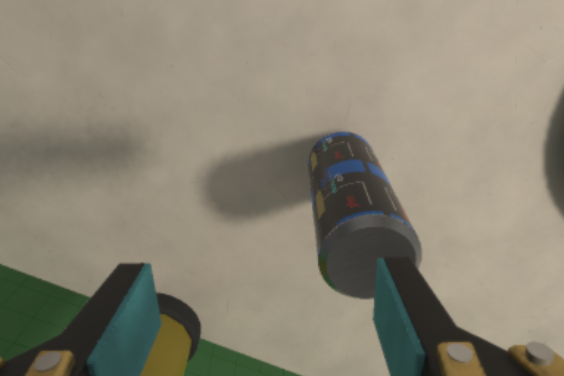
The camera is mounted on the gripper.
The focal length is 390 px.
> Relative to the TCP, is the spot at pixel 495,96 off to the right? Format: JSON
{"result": true}
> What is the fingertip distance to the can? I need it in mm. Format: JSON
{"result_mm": 87}
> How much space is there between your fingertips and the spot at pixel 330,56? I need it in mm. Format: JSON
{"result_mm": 211}
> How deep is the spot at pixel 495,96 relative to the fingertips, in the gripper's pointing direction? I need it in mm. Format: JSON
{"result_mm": 201}
